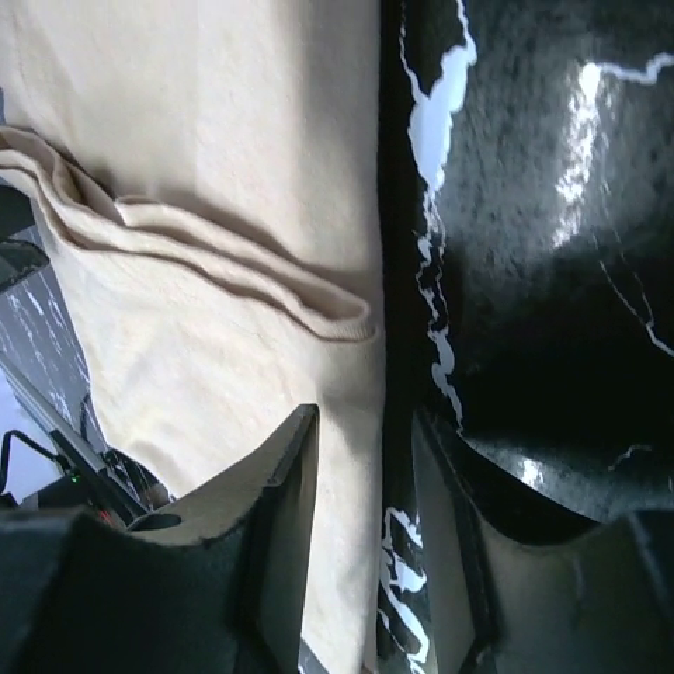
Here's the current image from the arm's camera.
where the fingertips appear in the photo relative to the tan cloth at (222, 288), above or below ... below
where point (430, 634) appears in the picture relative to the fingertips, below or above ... below
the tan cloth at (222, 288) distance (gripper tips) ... 0.05 meters
